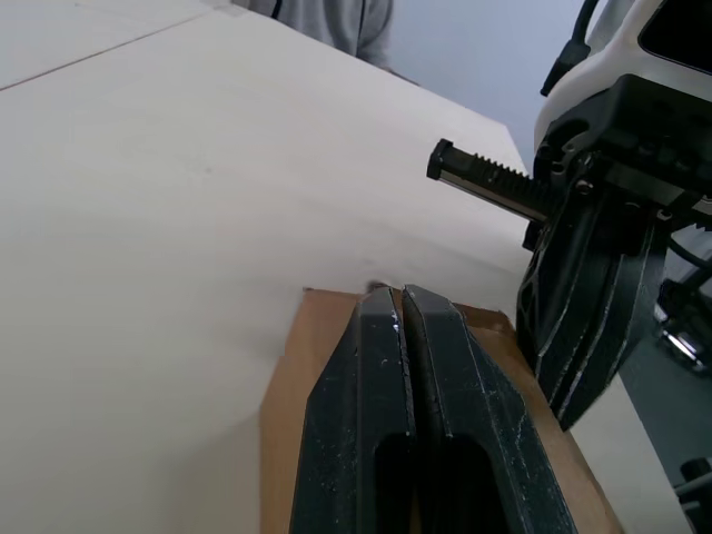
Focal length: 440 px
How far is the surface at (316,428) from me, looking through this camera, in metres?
0.060 metres

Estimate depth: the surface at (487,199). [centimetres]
15.1 centimetres

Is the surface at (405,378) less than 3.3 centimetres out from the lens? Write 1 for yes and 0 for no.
0

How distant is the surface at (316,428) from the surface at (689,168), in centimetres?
11.5 centimetres

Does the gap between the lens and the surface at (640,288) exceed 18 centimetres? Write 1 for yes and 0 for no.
0

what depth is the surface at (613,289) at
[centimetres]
11.3 centimetres

